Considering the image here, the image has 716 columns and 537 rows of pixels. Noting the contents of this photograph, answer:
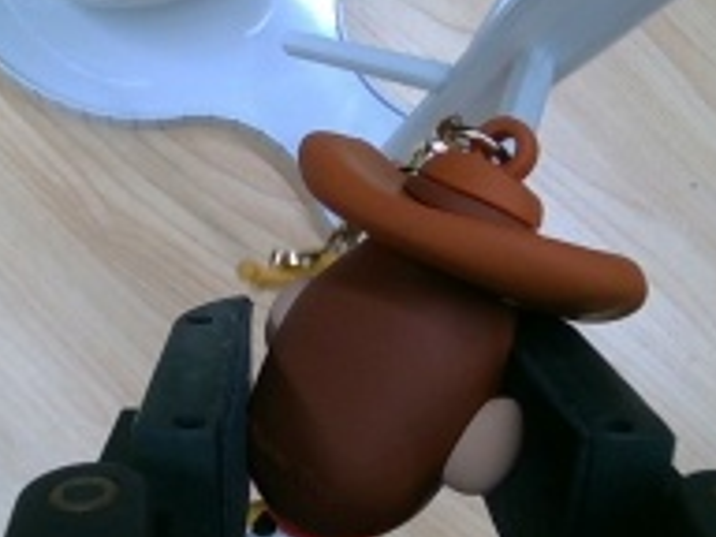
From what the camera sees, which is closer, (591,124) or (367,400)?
(367,400)

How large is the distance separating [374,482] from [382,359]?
13 millimetres

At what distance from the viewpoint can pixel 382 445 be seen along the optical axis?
0.085 m

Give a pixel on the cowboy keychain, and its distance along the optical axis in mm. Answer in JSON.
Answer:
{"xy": [389, 397], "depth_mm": 86}

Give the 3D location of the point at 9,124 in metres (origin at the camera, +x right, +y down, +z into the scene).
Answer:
(-0.142, -0.058, 0.325)

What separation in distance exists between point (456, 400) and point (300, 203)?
0.866 ft

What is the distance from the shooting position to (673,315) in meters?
0.373

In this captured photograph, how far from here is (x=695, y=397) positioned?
1.222 feet

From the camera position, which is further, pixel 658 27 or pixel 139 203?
pixel 658 27

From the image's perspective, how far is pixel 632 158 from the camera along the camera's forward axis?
0.373 meters

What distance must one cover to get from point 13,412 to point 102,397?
37mm

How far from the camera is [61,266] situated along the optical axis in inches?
12.82

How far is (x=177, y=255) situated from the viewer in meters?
0.334

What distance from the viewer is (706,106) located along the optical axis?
1.250 feet

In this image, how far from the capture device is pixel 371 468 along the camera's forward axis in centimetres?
8.5

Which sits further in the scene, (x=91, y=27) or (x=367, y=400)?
(x=91, y=27)

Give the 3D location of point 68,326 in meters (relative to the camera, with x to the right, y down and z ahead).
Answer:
(-0.119, 0.024, 0.325)

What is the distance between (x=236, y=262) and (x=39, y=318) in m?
0.084
